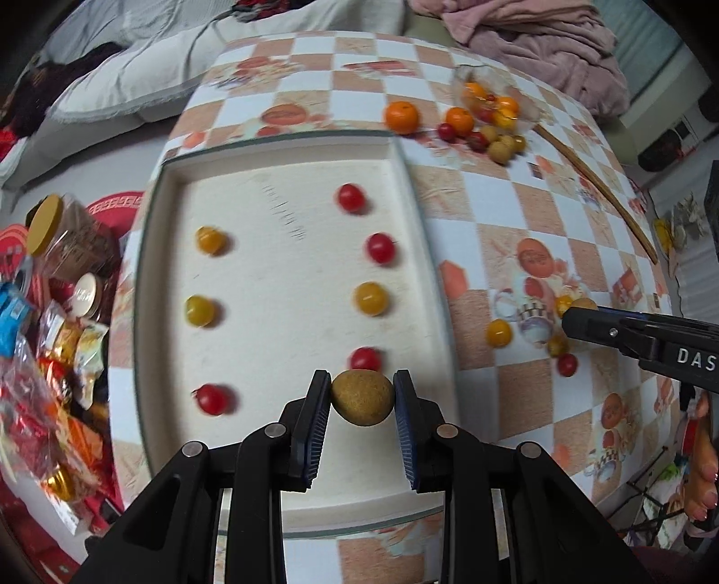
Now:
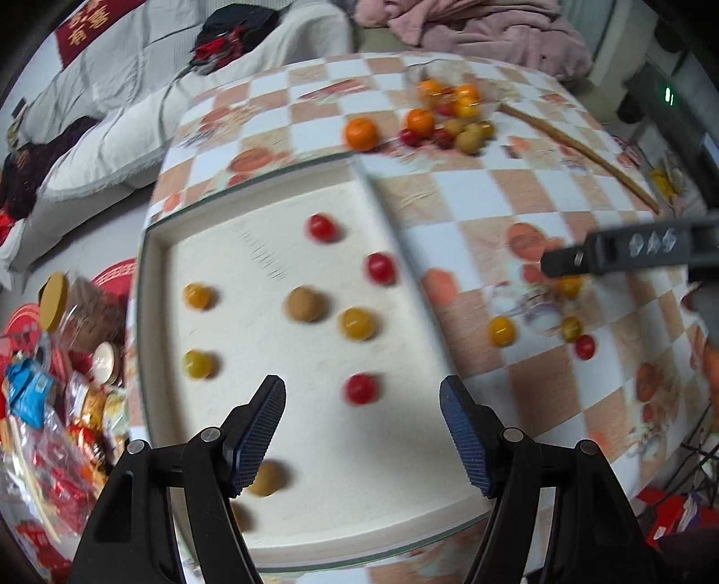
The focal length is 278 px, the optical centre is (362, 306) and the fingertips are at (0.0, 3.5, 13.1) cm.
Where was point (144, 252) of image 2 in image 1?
[158, 185]
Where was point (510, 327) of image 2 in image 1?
[507, 332]
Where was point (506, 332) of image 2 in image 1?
[503, 335]
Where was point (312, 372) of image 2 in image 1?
[318, 337]
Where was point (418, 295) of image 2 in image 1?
[432, 283]
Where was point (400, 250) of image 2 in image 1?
[422, 238]
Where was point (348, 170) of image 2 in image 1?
[385, 149]
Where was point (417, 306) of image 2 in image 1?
[430, 294]
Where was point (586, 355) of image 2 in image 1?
[566, 373]
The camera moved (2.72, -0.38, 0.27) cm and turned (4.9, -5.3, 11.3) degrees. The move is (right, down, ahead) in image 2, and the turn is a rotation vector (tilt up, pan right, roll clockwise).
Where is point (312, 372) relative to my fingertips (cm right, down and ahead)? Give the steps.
Same point in image 1: (318, 337)
Lens distortion: small
Corrected for the turn = (318, 337) rotated by (-4.9, 5.3, -11.3) degrees = (353, 366)
Shift in x = 353 − 312 = 41 px
Pixels from centre = 353 − 362 = -9 px
Depth = (focal length × move right − pixels from centre × move ahead) / shift = (278 × 2.72 − (-9) × 0.27) / 41 = (756.16 − (-2.43)) / 41 = 758.59 / 41 = 18.5 cm
Right of the camera = (x − centre x) × depth / focal length = (312 − 362) × 18.5 / 278 = -3.3 cm
Down from the camera = (y − centre y) × depth / focal length = (372 − 306) × 18.5 / 278 = 4.4 cm
From the fingertips = (right, down, depth) − fingertips = (-3.3, 4.4, 18.5) − (0.0, 3.5, 13.1) = (-3.3, 0.9, 5.4) cm
Between the fingers? no
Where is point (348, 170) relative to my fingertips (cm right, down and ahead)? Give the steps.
Same point in image 1: (385, 149)
Lens distortion: significant, but it mostly cancels in the depth
Corrected for the turn = (385, 149) rotated by (-4.9, 5.3, -11.3) degrees = (381, 174)
Shift in x = 381 − 348 = 33 px
Pixels from centre = 381 − 362 = 19 px
Depth = (focal length × move right − pixels from centre × move ahead) / shift = (278 × 2.72 − 19 × 0.27) / 33 = (756.16 − 5.13) / 33 = 751.03 / 33 = 22.8 cm
Right of the camera ≈ -1.2 cm
Down from the camera ≈ -12.3 cm
From the fingertips = (right, down, depth) − fingertips = (-1.2, -12.3, 22.8) − (0.0, 3.5, 13.1) = (-1.2, -15.8, 9.7) cm
Between the fingers? no
